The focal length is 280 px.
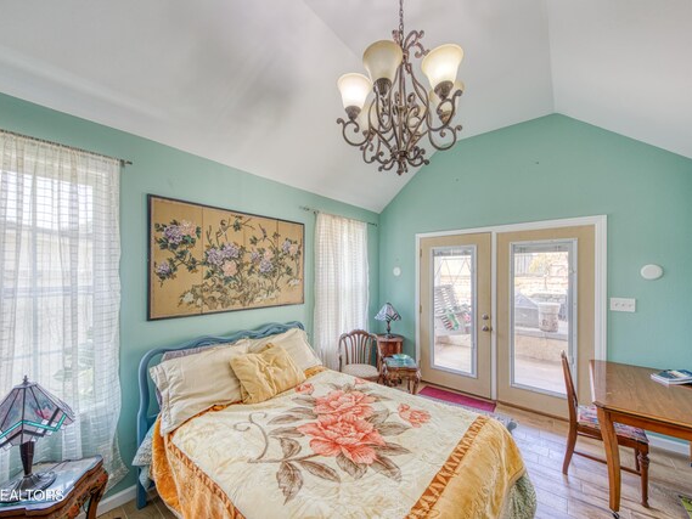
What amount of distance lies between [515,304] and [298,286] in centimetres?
246

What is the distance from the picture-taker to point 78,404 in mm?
1672

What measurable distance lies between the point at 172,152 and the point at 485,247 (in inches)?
132

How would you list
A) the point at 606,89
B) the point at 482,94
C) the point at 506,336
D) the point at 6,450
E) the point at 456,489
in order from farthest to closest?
the point at 506,336 > the point at 482,94 > the point at 606,89 > the point at 6,450 > the point at 456,489

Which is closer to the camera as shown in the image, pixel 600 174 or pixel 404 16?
pixel 404 16

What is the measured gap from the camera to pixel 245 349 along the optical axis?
2.23 meters

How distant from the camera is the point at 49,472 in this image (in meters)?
1.43

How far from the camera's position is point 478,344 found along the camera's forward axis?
3.45m

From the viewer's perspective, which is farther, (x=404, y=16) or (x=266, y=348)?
(x=266, y=348)

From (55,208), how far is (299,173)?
1922mm

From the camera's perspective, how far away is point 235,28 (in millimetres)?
1709

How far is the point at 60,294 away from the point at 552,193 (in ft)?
13.9

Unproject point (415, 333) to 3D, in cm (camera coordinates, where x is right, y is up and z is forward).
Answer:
(97, -104, 394)

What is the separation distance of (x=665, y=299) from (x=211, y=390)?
3.81 m

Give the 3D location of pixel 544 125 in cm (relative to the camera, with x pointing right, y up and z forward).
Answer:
(216, 146, 307)

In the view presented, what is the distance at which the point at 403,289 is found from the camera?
161 inches

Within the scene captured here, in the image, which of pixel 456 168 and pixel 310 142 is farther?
pixel 456 168

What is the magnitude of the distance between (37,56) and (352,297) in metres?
3.28

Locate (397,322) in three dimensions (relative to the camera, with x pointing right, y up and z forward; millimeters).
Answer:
(753, -930, 4146)

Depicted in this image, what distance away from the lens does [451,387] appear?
3.65 m

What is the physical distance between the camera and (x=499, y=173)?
335cm

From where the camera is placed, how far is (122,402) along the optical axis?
1.89m

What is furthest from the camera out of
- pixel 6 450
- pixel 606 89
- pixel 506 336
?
pixel 506 336
